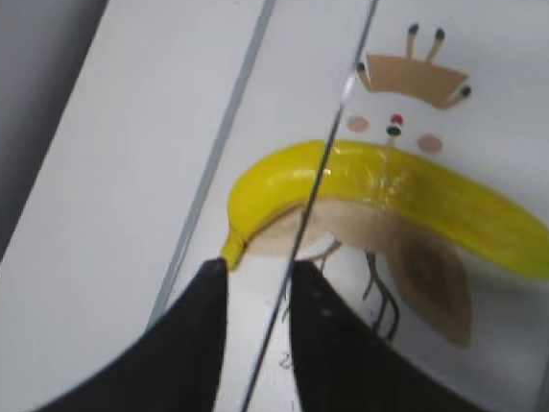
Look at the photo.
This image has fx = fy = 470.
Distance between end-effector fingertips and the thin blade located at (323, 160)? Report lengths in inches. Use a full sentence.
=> The gap from the gripper tips to the thin blade located at (323, 160) is around 6.7 inches.
